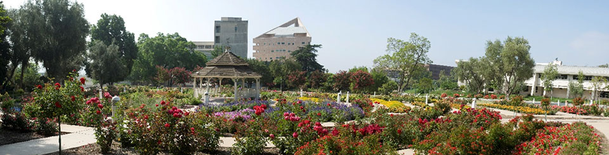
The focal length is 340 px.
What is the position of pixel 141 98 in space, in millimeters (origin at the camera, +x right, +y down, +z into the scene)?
(-7959, 1039, 16797)

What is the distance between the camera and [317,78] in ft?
124

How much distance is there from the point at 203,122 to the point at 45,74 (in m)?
34.3

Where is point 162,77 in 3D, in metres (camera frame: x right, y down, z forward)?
(-15.81, 0.04, 38.12)

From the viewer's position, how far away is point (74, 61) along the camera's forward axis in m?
31.9

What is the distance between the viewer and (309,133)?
715 cm

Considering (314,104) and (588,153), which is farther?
(314,104)

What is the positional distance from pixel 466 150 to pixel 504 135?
1575 millimetres

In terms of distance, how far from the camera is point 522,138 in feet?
28.8

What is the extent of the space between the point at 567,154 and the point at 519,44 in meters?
34.3

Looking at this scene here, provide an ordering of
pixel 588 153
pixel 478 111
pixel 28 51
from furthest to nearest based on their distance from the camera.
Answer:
pixel 28 51, pixel 478 111, pixel 588 153

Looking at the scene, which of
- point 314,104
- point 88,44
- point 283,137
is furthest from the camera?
point 88,44

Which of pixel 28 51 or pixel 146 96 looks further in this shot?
pixel 28 51

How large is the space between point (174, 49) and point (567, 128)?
47.3 meters

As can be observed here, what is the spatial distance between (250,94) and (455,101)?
13.7 meters

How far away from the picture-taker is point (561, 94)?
4506 cm

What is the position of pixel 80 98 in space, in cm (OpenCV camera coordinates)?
(-440, 42, 674)

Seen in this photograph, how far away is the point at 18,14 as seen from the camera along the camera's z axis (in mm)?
26281

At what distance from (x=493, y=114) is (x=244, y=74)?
555 inches

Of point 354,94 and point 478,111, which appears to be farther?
point 354,94

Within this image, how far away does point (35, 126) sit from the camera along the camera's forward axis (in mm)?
9047

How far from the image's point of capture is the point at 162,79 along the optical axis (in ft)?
125

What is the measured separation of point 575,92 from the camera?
40.7 metres
